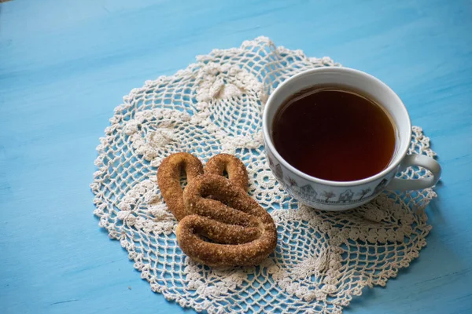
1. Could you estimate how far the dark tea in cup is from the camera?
52.4 cm.
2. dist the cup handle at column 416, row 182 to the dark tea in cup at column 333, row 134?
6.2 cm.
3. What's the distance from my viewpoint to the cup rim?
47.5 cm.
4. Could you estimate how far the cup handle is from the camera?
50.9 cm.
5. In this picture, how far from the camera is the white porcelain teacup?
47.8 cm.
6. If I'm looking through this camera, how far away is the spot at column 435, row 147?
55.9 cm.
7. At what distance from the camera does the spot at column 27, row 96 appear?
58.7 cm.
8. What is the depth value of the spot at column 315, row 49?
60.7 cm.
